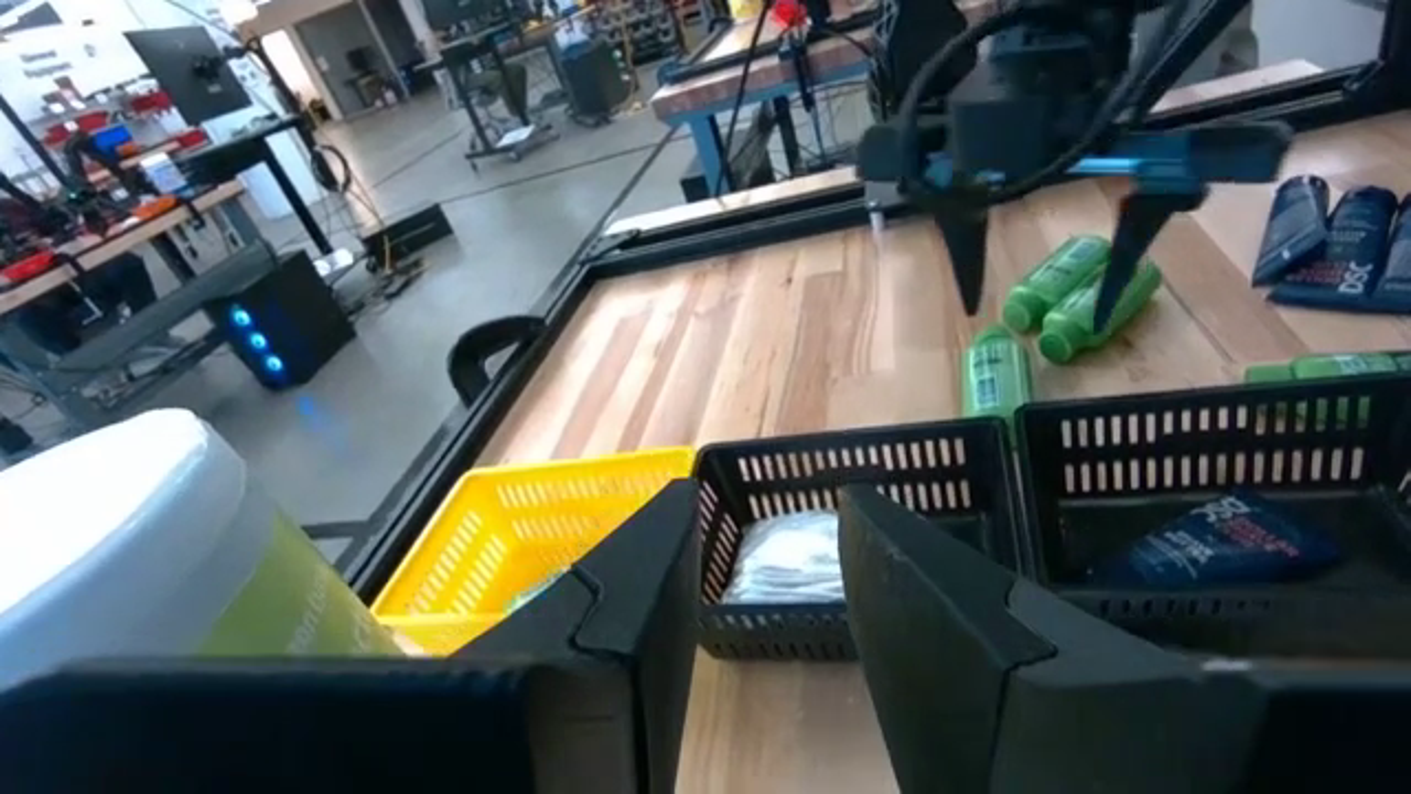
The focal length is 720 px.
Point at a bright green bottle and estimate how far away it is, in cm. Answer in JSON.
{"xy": [997, 382], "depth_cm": 39.7}
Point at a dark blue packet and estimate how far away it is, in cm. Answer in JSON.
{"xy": [1231, 543], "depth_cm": 28.3}
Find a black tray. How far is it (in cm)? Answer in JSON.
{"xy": [933, 464], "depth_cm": 35.9}
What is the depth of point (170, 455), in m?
0.175
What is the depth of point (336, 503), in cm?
238.8
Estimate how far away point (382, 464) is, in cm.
251.7
